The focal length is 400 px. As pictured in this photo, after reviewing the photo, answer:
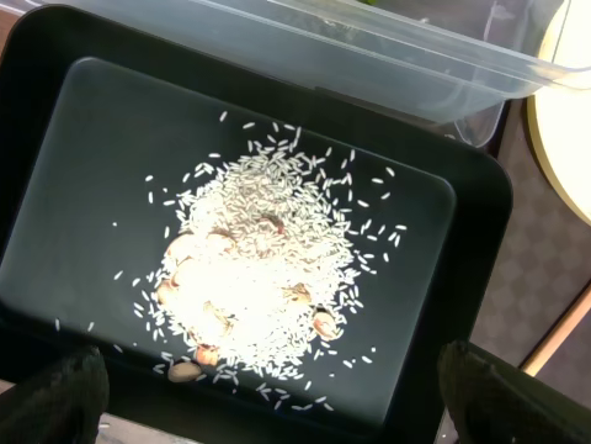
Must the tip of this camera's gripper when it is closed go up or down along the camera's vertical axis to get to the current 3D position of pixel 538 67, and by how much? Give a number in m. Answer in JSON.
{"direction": "up", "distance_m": 0.090}

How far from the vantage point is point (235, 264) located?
0.229 metres

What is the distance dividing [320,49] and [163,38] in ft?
0.261

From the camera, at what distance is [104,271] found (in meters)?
0.229

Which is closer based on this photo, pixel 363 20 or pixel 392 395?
pixel 363 20

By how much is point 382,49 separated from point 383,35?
0.018m

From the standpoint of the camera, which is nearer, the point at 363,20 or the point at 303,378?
the point at 363,20

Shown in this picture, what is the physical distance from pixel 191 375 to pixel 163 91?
16.8cm

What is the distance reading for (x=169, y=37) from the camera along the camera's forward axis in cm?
20.4

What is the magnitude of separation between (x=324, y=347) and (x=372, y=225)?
79mm

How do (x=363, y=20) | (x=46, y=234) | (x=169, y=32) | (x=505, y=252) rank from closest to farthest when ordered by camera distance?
(x=363, y=20) → (x=169, y=32) → (x=46, y=234) → (x=505, y=252)

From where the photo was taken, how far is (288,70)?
21.1cm

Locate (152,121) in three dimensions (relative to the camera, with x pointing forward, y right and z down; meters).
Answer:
(0.232, -0.085, -0.059)

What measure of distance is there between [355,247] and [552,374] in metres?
0.147

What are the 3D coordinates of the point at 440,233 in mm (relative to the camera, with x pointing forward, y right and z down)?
(249, 87, 7)

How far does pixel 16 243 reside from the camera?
0.224m

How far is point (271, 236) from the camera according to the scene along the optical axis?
23.2cm

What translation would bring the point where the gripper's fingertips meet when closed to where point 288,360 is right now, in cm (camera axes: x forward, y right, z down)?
(14.4, 0.3, 4.9)

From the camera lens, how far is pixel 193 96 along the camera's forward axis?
23.5 cm

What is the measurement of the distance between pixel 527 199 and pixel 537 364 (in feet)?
0.335

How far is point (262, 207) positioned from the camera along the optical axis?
235 millimetres

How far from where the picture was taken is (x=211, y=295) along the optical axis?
229 millimetres

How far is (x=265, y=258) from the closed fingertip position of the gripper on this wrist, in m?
0.138

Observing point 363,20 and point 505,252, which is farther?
point 505,252

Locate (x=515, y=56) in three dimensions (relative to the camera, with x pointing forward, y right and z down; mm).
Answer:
(147, 78, -59)

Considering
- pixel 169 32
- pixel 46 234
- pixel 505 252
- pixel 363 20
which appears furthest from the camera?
pixel 505 252

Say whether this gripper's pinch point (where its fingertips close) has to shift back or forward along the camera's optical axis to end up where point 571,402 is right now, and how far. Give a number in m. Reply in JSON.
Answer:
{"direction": "back", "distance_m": 0.028}
